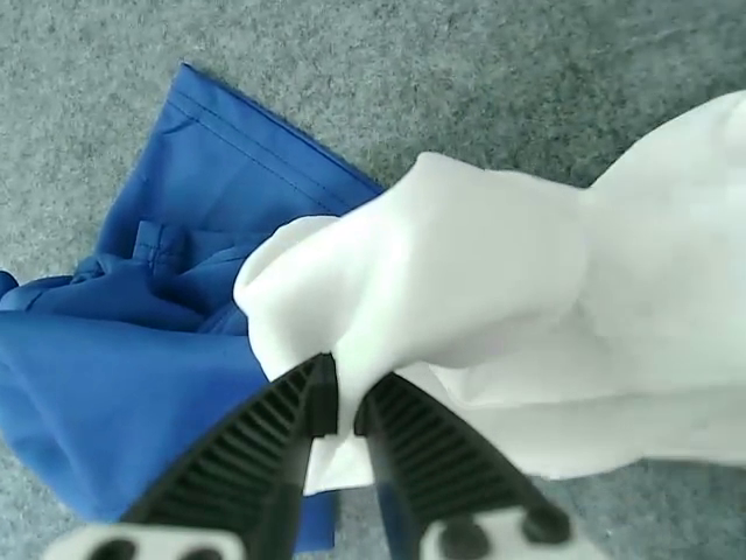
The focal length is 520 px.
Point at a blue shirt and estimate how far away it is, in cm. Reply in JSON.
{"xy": [128, 349], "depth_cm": 15.5}
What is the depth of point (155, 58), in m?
0.240
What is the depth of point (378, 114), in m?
0.212
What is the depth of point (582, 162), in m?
0.192
